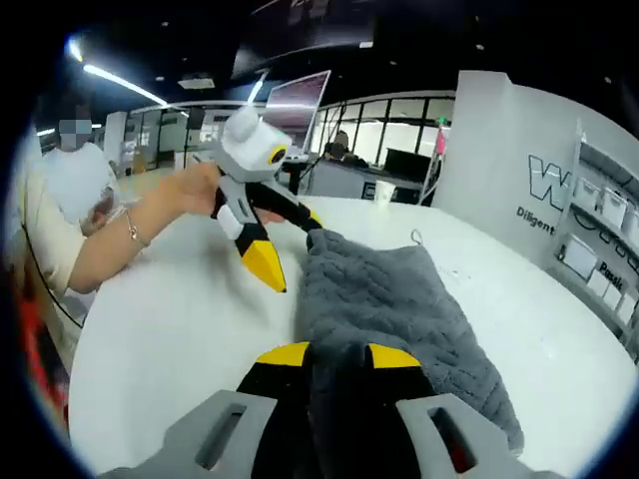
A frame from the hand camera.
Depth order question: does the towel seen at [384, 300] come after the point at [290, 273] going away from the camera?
no

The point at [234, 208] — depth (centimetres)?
Approximately 18.6 centimetres.

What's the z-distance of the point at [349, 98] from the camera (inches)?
About 176.3 inches.

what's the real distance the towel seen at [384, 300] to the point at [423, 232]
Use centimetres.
About 42.6 centimetres apart.

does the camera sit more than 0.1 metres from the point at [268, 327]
yes

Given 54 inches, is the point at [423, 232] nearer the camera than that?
yes

